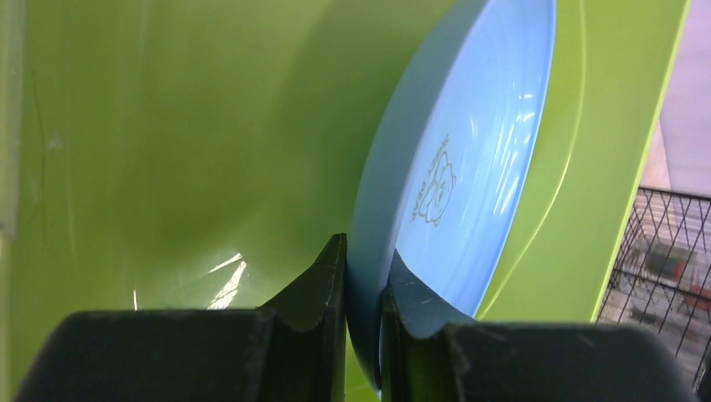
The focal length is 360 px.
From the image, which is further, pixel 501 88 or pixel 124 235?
pixel 501 88

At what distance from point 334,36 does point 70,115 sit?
104 millimetres

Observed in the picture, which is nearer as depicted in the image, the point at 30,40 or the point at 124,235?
the point at 30,40

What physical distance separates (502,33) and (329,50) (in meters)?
0.08

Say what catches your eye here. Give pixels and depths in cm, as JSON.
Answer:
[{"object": "sky-blue plate", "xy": [469, 167], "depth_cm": 18.8}, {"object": "lime-green tub", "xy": [168, 125], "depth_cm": 12.6}]

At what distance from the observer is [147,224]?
0.13 m

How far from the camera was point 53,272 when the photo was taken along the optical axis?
4.51 inches

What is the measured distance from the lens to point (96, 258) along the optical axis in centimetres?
12.2

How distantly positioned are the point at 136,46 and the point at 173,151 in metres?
0.04

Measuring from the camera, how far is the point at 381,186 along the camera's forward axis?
95mm

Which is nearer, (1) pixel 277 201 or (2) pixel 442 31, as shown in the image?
(2) pixel 442 31

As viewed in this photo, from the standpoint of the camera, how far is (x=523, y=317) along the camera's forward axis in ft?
0.80

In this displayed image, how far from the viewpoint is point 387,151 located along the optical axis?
96 millimetres

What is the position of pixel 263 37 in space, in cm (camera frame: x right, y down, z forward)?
(-3.8, -6.4, 14.2)

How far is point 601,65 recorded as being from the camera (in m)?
0.23

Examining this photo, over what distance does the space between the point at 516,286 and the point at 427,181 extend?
0.448 feet

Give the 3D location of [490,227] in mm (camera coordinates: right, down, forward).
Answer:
(77, 16, 215)

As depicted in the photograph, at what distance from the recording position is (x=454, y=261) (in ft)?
0.67
